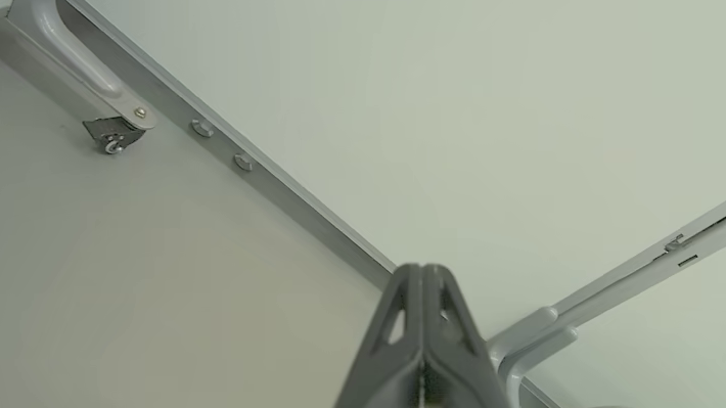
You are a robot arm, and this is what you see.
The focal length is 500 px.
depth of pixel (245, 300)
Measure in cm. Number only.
73.0
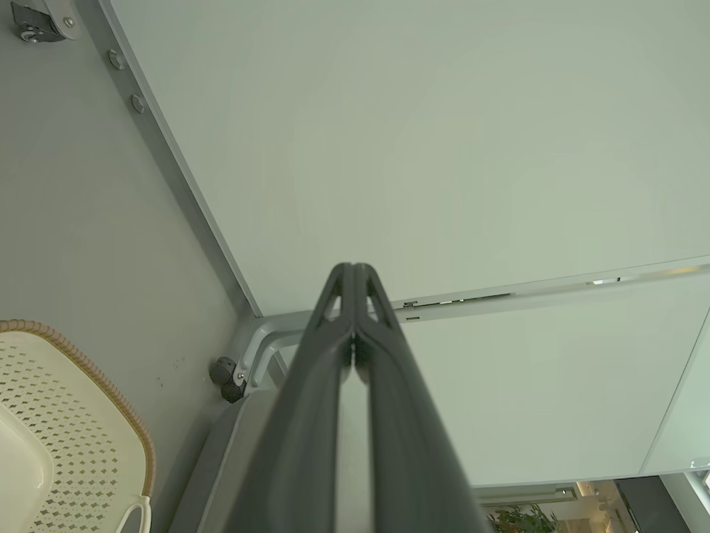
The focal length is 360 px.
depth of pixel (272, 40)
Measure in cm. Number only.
60.1
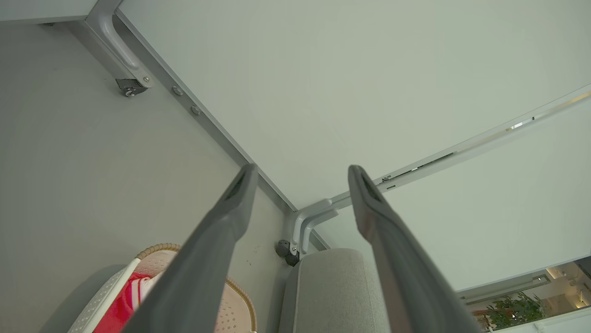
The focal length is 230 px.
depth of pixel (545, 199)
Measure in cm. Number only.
86.9
